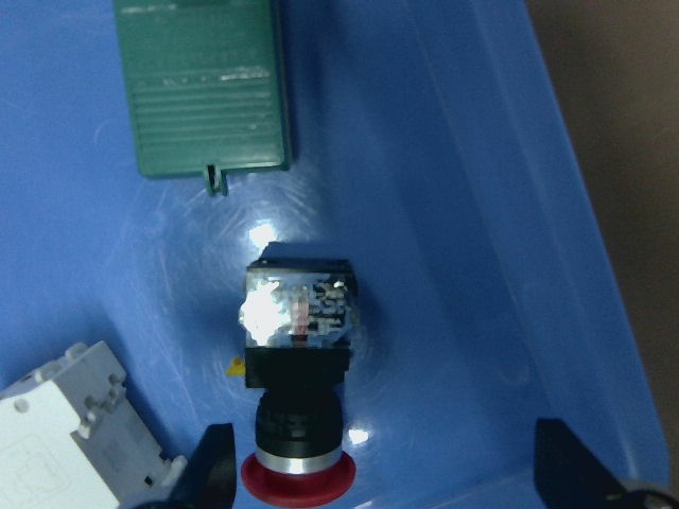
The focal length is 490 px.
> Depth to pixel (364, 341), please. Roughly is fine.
7 in
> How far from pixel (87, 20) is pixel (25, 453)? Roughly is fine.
5 in
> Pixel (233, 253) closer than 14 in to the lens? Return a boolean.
true
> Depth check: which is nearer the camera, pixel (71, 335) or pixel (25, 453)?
pixel (25, 453)
